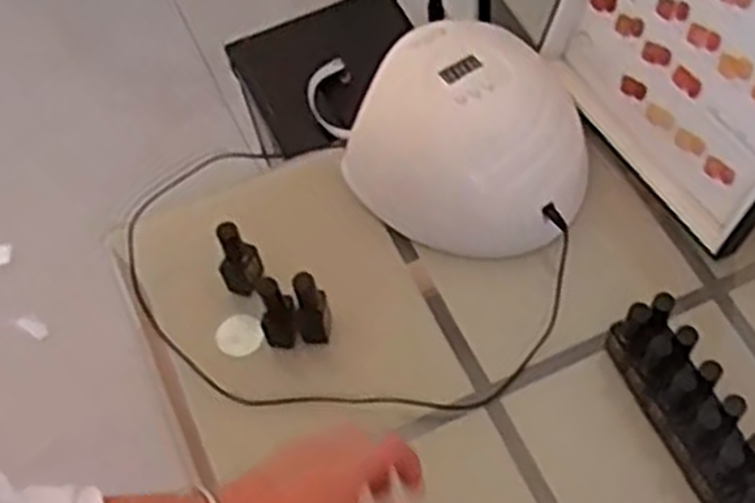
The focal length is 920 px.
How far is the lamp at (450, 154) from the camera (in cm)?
82.4
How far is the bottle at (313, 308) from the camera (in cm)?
75.3
